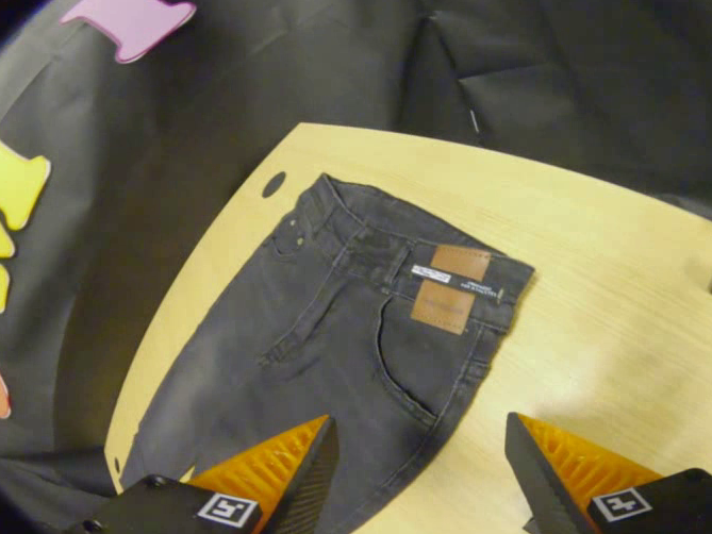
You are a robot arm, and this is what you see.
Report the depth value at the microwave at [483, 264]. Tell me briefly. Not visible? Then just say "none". none
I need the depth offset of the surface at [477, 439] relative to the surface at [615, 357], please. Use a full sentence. Along the optical axis, the surface at [477, 439] is offset behind the surface at [615, 357] by 27 mm.
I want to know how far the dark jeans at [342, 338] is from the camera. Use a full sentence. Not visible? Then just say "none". As far as I can tell, the dark jeans at [342, 338] are 257 mm from the camera.
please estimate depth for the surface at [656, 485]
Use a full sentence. The estimated depth of the surface at [656, 485] from the camera is 45 mm.
